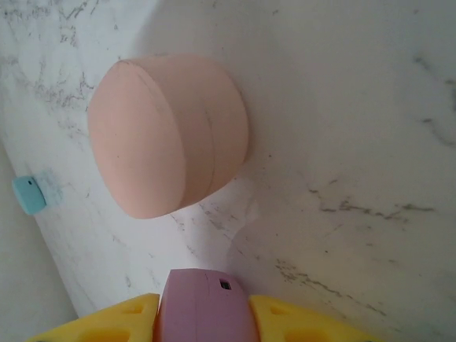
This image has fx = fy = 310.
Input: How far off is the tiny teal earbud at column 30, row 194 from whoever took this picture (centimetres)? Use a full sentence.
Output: In this image, the depth of the tiny teal earbud at column 30, row 194 is roughly 40.0 cm.
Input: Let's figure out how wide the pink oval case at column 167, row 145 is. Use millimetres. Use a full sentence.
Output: For the pink oval case at column 167, row 145, the width is 35 mm.
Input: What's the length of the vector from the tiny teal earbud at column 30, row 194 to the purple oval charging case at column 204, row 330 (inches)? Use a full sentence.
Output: The distance of the tiny teal earbud at column 30, row 194 from the purple oval charging case at column 204, row 330 is about 15.7 in.
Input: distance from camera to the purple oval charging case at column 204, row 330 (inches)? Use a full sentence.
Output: The purple oval charging case at column 204, row 330 has a depth from the camera of 2.9 in.
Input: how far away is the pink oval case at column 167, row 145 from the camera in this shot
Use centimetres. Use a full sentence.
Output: Looking through the camera, the pink oval case at column 167, row 145 is about 6.7 cm away.
